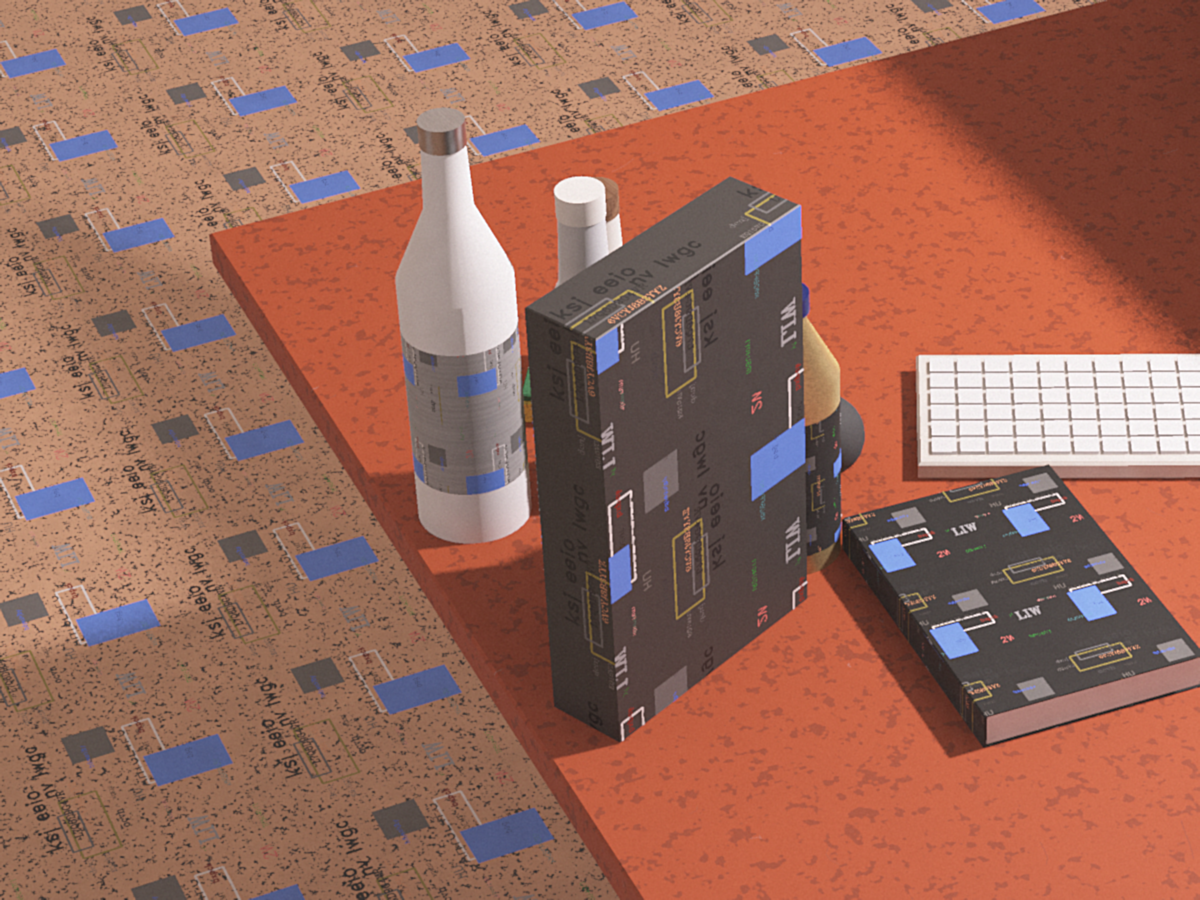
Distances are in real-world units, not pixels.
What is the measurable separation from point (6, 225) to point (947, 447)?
1.981m

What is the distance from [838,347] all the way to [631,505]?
462 millimetres

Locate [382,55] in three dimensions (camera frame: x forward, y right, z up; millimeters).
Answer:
(4289, -276, 500)

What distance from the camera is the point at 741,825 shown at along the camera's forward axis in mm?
2002

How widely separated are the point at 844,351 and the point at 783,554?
30.8 cm

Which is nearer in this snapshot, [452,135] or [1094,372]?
[452,135]

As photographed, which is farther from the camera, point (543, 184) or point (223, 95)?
point (223, 95)

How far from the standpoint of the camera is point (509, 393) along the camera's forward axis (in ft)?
7.176

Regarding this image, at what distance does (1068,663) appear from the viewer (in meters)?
2.069

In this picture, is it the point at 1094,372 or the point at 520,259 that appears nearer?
the point at 1094,372

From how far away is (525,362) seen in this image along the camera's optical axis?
2.409 m

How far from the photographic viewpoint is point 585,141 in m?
2.656

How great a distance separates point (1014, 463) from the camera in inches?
88.97

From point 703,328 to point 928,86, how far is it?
2.585ft

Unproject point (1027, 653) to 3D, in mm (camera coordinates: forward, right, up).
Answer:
(2079, 263, -125)

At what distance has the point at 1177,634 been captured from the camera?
2086 millimetres

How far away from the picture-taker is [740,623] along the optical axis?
2.122 meters
